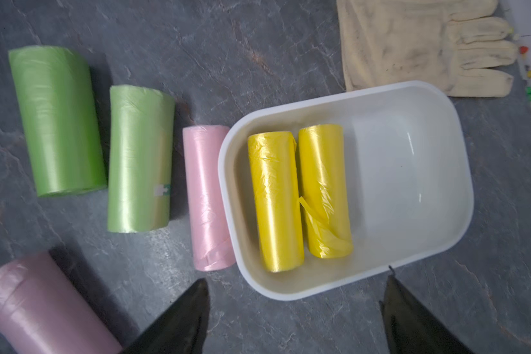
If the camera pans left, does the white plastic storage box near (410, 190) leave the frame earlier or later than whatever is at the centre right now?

Earlier

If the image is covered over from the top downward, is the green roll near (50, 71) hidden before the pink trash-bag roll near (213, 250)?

Yes

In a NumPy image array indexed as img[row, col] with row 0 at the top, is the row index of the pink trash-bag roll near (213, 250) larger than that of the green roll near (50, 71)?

Yes

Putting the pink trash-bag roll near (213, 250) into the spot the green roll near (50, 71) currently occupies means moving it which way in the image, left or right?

Left

